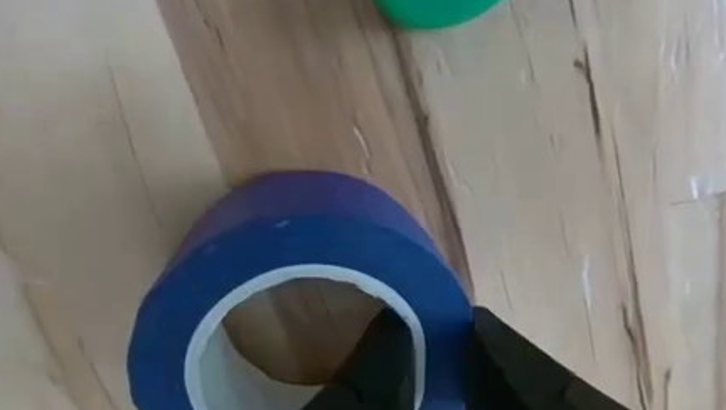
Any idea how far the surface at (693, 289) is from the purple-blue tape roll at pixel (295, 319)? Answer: From the surface at (693, 289) to the purple-blue tape roll at pixel (295, 319) it is 92 millimeters.
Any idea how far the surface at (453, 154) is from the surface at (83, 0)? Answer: From the surface at (453, 154) to the surface at (83, 0) it is 74 millimeters.
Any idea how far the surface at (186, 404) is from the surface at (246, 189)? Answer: From the surface at (186, 404) to the surface at (246, 189) it is 41 millimeters.
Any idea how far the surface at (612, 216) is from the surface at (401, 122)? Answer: From the surface at (612, 216) to the surface at (401, 122) it is 50 millimeters.
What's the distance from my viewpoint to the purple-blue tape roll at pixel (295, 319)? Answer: From where the picture was taken, the purple-blue tape roll at pixel (295, 319) is about 120 millimeters away.
